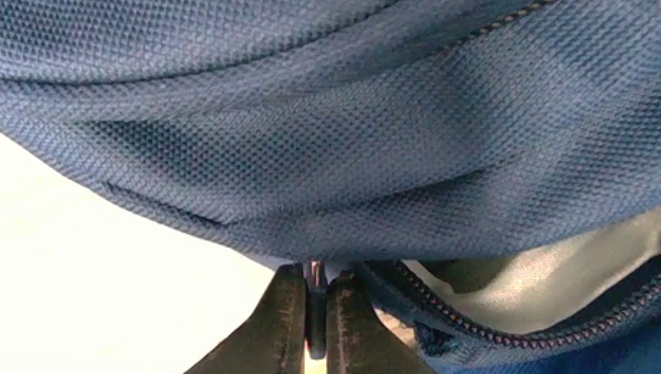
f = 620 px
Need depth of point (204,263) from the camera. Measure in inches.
8.6 in.

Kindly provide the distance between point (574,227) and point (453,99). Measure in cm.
3.4 cm.

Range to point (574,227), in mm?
109 mm.

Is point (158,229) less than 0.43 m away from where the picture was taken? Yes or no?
Yes.

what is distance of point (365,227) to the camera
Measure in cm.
11.6 cm.

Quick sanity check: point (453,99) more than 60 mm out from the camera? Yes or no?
Yes.

